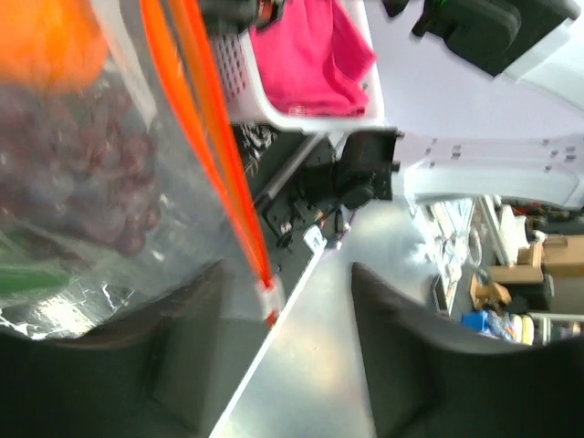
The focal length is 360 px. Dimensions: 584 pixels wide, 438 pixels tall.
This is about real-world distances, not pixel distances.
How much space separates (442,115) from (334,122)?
0.353m

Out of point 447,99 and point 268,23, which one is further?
point 447,99

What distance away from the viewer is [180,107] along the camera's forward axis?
13.6 cm

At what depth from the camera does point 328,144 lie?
22.67 inches

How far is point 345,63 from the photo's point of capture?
1.686 feet

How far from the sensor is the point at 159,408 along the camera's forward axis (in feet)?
0.294

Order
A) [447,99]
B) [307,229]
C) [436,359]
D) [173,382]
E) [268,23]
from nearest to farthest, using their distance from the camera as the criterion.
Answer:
1. [436,359]
2. [173,382]
3. [268,23]
4. [307,229]
5. [447,99]

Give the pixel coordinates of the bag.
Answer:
[110, 182]

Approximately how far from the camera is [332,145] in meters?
0.586

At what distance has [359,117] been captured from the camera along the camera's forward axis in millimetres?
477

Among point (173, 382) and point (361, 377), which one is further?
point (361, 377)

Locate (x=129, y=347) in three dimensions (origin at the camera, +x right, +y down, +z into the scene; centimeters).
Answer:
(-3.3, 2.5, 7.1)

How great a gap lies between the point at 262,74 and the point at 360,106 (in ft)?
0.494

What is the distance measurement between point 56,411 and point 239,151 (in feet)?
1.355

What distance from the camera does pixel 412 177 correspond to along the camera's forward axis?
1.310 ft

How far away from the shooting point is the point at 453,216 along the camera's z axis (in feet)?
3.118

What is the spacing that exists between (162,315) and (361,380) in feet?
1.825

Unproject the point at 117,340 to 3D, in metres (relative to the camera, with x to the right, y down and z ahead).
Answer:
(-0.034, 0.023, 0.069)
